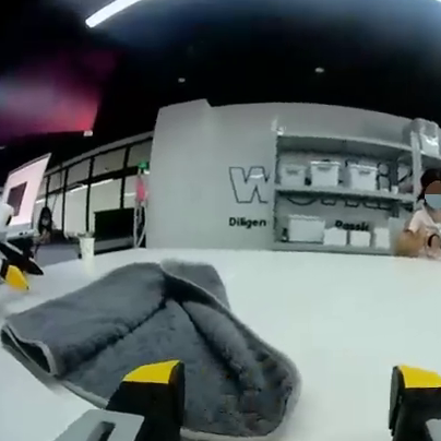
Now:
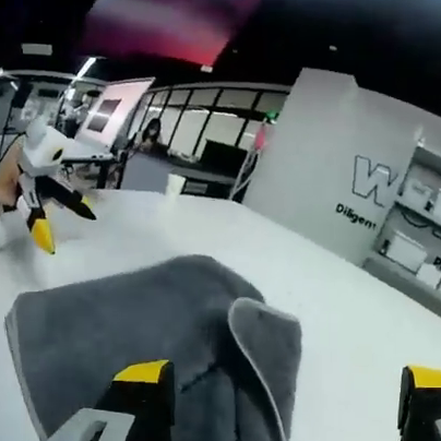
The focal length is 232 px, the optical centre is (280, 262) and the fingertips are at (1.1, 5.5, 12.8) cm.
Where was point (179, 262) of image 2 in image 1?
[118, 271]
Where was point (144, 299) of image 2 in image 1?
[102, 290]
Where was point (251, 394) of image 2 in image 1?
[200, 302]
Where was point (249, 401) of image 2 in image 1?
[201, 305]
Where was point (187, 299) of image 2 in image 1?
[132, 280]
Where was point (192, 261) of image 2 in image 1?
[126, 267]
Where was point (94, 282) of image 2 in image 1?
[60, 297]
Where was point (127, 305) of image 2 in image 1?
[91, 296]
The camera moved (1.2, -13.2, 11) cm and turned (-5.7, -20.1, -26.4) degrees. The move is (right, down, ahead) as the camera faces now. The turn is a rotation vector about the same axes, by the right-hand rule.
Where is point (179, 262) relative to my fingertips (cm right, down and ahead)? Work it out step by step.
In image 1: (118, 271)
Lens distortion: too large to triangulate
Depth ≈ 32.9 cm
Right of the camera ≈ -15.4 cm
Down from the camera ≈ 0.0 cm
From the fingertips = (right, down, depth) - fingertips = (-15.4, 0.0, 32.9) - (1.1, 5.5, 12.8) = (-16.5, -5.5, 20.1) cm
Between the fingers? no
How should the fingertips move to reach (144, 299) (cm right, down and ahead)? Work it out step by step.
In image 1: (102, 290)
Lens distortion: too large to triangulate
Depth ≈ 23.6 cm
Right of the camera ≈ -16.0 cm
Down from the camera ≈ 4.3 cm
From the fingertips = (right, down, depth) - fingertips = (-16.0, 4.3, 23.6) - (1.1, 5.5, 12.8) = (-17.1, -1.2, 10.8) cm
Between the fingers? no
